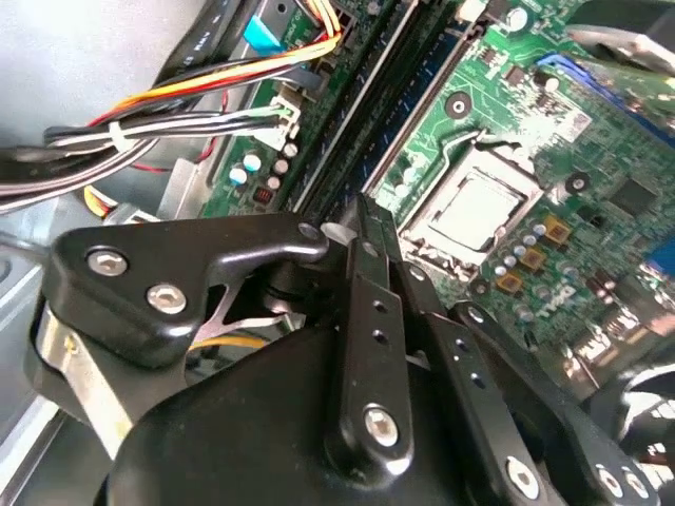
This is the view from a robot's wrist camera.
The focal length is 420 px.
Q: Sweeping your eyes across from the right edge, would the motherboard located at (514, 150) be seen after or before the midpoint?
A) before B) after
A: A
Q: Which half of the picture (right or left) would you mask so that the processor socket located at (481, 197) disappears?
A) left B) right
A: B
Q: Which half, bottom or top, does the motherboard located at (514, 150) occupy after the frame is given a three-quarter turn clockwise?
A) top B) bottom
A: A
